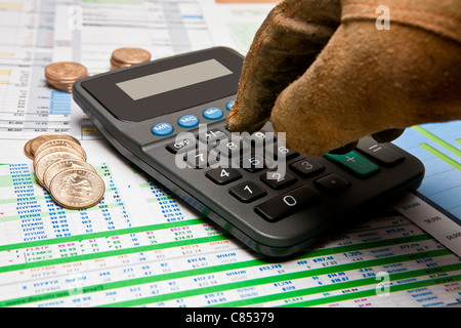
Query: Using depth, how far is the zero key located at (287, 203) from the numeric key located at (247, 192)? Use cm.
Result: about 1.9 cm
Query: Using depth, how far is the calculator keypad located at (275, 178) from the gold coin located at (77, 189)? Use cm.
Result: about 9.3 cm
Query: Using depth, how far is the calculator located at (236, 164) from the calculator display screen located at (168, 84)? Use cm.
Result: about 8.1 cm
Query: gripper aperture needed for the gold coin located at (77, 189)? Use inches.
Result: about 1.0 in
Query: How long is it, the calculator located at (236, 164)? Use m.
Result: about 0.156 m
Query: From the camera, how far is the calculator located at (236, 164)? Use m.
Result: about 0.386 m
